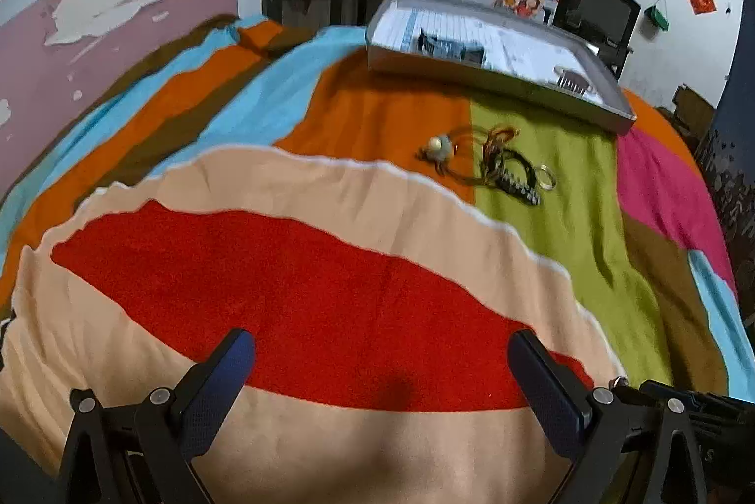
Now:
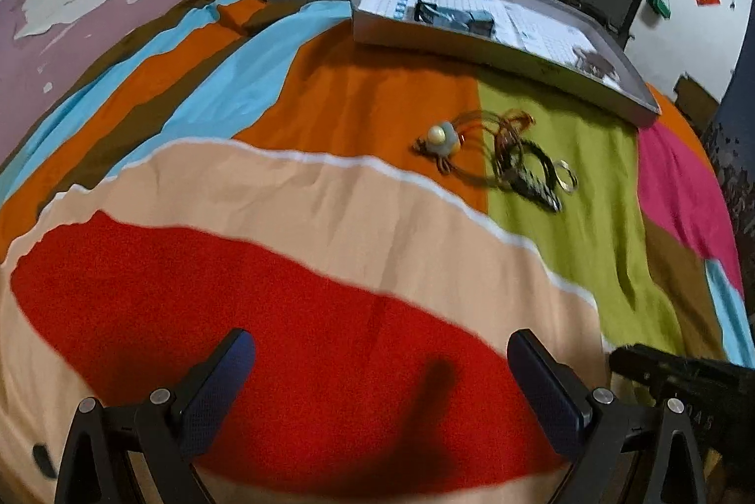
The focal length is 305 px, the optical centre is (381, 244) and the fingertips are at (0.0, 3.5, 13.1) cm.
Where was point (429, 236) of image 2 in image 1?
[429, 220]
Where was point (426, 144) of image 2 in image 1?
[426, 152]
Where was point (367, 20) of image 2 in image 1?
[379, 51]
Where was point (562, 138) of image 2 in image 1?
[543, 146]
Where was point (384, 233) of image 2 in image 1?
[394, 216]
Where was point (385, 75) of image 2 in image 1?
[394, 97]
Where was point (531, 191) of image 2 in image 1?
[512, 188]
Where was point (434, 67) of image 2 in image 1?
[434, 89]
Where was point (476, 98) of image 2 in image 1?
[468, 115]
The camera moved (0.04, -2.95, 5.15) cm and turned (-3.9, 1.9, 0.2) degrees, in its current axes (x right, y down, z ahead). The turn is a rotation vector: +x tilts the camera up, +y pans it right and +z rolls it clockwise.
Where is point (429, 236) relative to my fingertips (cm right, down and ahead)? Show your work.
Same point in image 1: (429, 220)
Lens distortion: small
With the camera's turn undone = (429, 220) rotated by (3.9, -1.9, -0.2) degrees = (419, 199)
Disparity in y = 199 - 236 = -37 px
Pixels from centre = 199 - 244 = -45 px
Depth = (focal length * move down - pixels from centre * move ahead) / disparity = (305 * (-2.95) - (-45) * 5.15) / (-37) = (-899.75 - (-231.75)) / (-37) = -668 / (-37) = 18.1 cm
Right of the camera = (x - centre x) * depth / focal length = (429 - 381) * 18.1 / 305 = 2.8 cm
Down from the camera = (y - centre y) * depth / focal length = (236 - 244) * 18.1 / 305 = -0.5 cm
Offset = (right, down, depth) - fingertips = (2.8, -0.5, 18.1) - (0.0, 3.5, 13.1) = (2.8, -4.0, 5.0) cm
Would closing now pinch that exact spot? no
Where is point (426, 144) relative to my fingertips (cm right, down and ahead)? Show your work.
Same point in image 1: (426, 152)
Lens distortion: small
With the camera's turn undone = (426, 152) rotated by (3.9, -1.9, -0.2) degrees = (416, 129)
Disparity in y = 129 - 144 = -15 px
Pixels from centre = 129 - 244 = -115 px
Depth = (focal length * move down - pixels from centre * move ahead) / disparity = (305 * (-2.95) - (-115) * 5.15) / (-15) = (-899.75 - (-592.25)) / (-15) = -307.5 / (-15) = 20.5 cm
Right of the camera ~ 3.1 cm
Down from the camera ~ -7.1 cm
Offset = (right, down, depth) - fingertips = (3.1, -7.1, 20.5) - (0.0, 3.5, 13.1) = (3.1, -10.6, 7.4) cm
Would closing now pinch that exact spot? no
